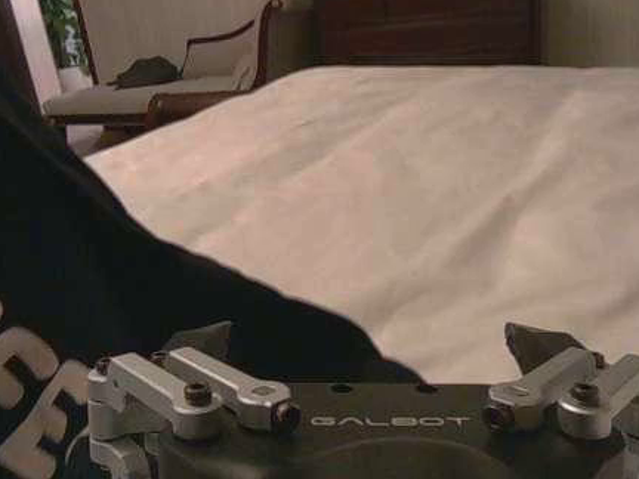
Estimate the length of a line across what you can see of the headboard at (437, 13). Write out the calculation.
True span ~ 110.4 cm
Opposite edges: (315, 13), (539, 13)
Span in pixels = 539 - 315 = 224 px
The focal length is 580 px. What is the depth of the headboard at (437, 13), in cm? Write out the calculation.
Depth = focal length * true span / span in pixels = 580 * 110.4 / 224 = 285.9 cm
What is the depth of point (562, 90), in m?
1.047
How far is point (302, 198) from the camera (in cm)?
64.3
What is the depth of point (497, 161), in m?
0.669
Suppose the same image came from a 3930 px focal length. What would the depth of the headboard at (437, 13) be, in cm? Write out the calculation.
Depth = focal length * true span / span in pixels = 3930 * 110.4 / 224 = 1936.9 cm
